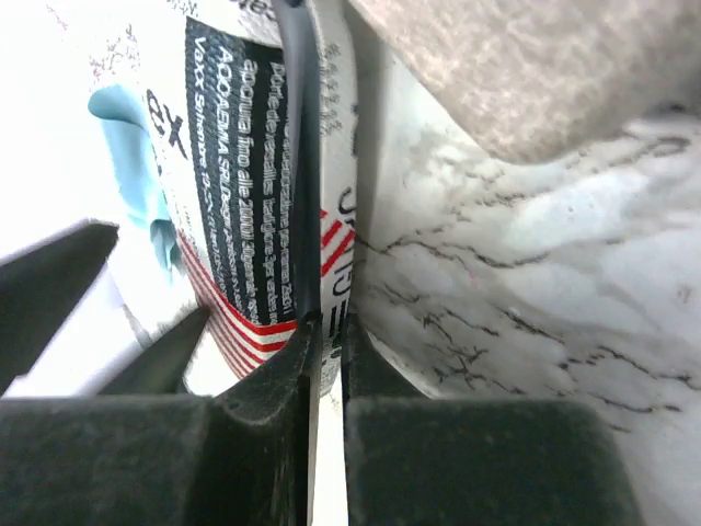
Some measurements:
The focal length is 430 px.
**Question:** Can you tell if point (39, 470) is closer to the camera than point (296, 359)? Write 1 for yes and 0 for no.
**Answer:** 1

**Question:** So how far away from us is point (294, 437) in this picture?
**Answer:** 8.4 centimeters

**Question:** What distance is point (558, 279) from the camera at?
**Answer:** 8.8 centimeters

